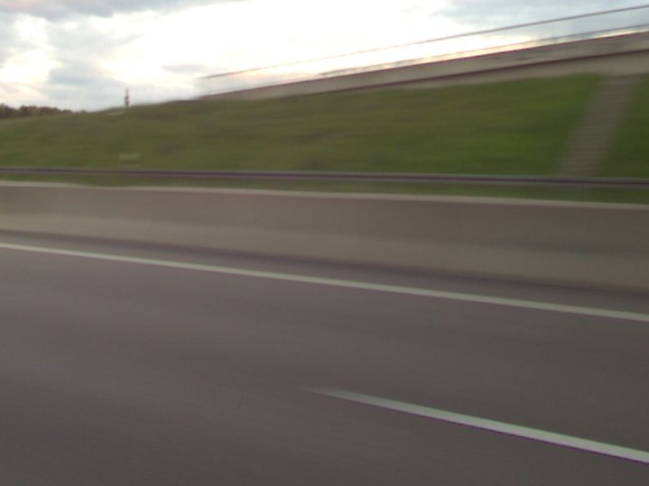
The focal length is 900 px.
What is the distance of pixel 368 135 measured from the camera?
3913 cm

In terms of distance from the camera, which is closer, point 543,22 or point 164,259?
point 164,259

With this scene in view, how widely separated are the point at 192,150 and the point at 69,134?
1099 centimetres

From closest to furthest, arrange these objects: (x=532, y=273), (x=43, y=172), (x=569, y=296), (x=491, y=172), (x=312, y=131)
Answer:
1. (x=569, y=296)
2. (x=532, y=273)
3. (x=491, y=172)
4. (x=312, y=131)
5. (x=43, y=172)

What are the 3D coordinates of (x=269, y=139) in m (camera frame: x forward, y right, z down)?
(41.72, -2.58, -4.68)

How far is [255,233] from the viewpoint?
12.0 meters

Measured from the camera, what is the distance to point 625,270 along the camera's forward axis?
948 centimetres

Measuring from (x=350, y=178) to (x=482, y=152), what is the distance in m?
5.91

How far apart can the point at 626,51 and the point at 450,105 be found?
23.0 ft

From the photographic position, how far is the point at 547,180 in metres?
28.3

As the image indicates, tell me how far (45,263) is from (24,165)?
132 feet

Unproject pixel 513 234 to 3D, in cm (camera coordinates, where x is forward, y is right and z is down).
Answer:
(1013, 198, -11)

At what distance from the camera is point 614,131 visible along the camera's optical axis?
33.2 meters

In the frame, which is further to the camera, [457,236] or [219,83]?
[219,83]

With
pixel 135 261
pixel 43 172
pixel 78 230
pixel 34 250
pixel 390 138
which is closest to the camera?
pixel 135 261

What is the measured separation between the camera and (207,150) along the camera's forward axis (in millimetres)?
42977

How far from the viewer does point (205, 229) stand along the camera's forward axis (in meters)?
12.5

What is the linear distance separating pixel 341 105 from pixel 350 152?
14.3 ft

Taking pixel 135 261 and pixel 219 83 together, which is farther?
pixel 219 83

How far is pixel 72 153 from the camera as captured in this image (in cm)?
4805

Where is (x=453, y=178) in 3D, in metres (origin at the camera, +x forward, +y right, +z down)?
(29.92, 4.05, -2.05)

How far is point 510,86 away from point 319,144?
8265 mm

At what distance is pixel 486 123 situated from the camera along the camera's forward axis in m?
36.6
